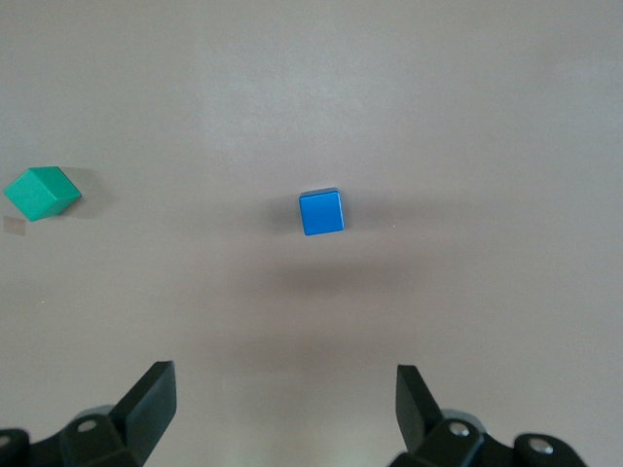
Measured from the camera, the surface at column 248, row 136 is 0.491 m away.
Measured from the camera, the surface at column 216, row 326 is 0.551 m away.
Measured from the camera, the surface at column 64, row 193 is 0.485 m away.
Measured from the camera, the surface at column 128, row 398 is 0.122 m away.
